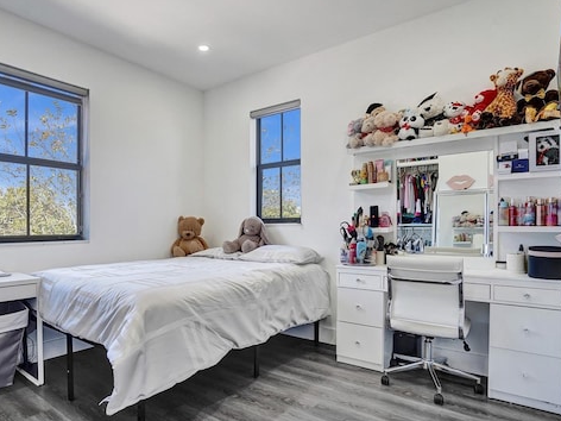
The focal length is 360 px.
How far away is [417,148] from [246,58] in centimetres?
196

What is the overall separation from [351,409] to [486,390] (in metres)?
1.02

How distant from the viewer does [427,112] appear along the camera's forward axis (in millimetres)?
3096

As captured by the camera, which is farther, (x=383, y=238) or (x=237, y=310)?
(x=383, y=238)

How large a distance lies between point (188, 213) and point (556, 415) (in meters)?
3.67

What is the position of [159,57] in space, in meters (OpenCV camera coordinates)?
(-1.26, -1.59, 3.69)

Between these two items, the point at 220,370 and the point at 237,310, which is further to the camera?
the point at 220,370

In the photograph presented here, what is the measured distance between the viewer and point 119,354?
1.65m

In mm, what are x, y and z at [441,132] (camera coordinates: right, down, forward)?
(1243, -606, 3000)

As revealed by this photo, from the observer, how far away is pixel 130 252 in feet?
12.0

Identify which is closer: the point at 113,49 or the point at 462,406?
the point at 462,406

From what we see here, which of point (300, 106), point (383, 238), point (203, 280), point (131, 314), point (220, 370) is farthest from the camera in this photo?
point (300, 106)

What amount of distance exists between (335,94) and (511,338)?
2488 mm

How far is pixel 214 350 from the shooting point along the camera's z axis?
2137 mm

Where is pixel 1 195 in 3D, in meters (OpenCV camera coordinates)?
(-2.32, -0.13, 2.78)

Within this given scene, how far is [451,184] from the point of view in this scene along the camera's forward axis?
3064 mm

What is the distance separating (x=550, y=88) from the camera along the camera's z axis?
8.85ft

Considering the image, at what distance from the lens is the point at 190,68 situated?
13.1 ft

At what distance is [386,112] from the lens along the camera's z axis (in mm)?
3265

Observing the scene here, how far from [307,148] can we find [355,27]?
1149mm

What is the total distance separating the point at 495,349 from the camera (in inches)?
97.2

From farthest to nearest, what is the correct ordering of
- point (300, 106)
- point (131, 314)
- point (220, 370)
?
point (300, 106)
point (220, 370)
point (131, 314)

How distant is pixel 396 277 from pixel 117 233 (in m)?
2.66
